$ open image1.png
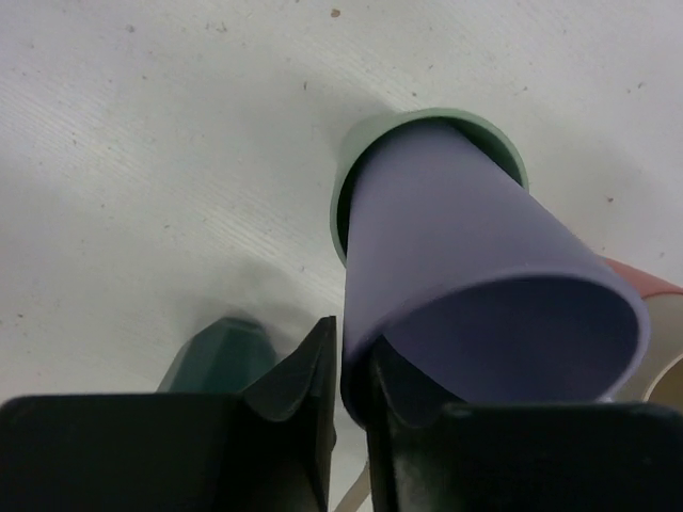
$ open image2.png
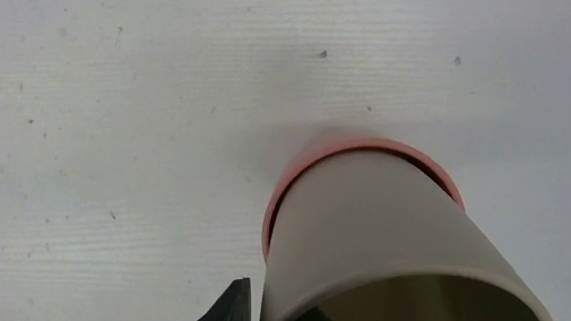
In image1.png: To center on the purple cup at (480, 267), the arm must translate right.
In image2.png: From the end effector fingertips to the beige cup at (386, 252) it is five centimetres.
